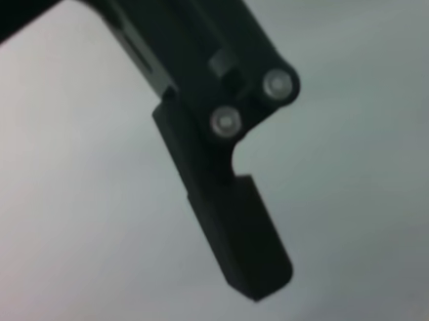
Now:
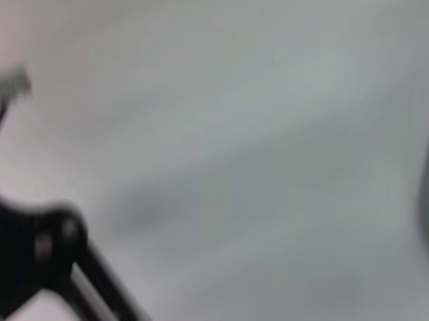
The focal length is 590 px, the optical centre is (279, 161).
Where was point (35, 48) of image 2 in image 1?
out of view
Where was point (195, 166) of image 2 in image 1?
out of view
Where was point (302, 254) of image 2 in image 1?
out of view
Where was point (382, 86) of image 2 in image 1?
out of view
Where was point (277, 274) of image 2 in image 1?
[426, 29]
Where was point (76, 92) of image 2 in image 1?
out of view
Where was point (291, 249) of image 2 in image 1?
out of view
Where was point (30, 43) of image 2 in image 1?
out of view
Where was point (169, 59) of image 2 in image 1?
out of view
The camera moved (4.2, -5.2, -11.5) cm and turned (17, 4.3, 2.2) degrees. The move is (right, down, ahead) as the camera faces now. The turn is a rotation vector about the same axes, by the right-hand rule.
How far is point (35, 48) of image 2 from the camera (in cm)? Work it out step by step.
In image 1: out of view, so can't triangulate
Depth ≈ 48.4 cm
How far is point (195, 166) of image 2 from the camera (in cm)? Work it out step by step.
In image 1: out of view, so can't triangulate
Depth ≈ 41.4 cm
